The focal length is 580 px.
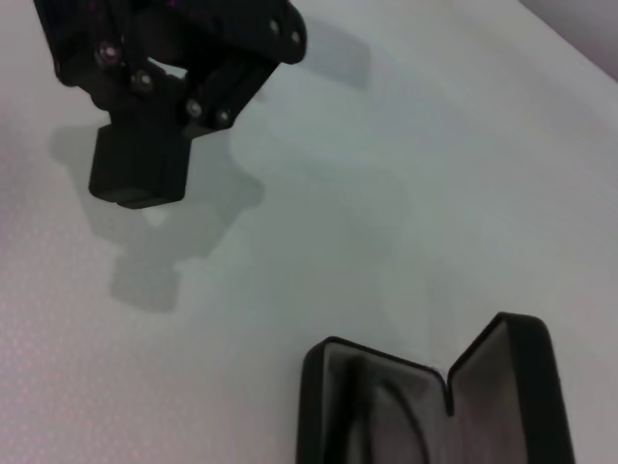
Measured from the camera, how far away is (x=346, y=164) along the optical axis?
36.2 centimetres

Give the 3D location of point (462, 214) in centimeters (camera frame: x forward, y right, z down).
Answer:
(41.0, 10.2, -1.4)

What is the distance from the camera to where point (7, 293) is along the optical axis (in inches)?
8.42

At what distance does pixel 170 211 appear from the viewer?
26.9 centimetres

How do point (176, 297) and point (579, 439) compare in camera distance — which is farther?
point (579, 439)

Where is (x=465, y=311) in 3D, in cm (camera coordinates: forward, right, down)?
(36.2, 9.3, 4.8)

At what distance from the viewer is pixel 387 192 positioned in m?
0.373

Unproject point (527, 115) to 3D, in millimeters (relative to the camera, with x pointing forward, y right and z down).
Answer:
(539, 194, -108)

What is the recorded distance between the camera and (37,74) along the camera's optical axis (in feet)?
0.869

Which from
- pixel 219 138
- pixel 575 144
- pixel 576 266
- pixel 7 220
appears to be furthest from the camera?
pixel 575 144

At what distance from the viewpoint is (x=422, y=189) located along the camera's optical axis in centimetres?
39.6

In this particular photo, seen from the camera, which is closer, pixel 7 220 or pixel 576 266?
pixel 7 220

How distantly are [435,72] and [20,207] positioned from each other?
0.348m

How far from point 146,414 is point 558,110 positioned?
50.9cm

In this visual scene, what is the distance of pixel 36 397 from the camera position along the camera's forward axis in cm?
20.4

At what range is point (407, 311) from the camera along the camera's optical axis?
331 mm

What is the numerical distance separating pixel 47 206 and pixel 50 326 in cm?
5.0

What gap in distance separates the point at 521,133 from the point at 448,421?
319 mm

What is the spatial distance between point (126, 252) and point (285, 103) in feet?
0.492

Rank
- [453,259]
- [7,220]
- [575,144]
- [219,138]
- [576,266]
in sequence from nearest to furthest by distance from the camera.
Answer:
1. [7,220]
2. [219,138]
3. [453,259]
4. [576,266]
5. [575,144]

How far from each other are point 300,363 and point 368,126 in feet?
0.601

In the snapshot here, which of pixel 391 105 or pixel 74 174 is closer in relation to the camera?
pixel 74 174

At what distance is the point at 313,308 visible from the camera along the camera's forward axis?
0.295m
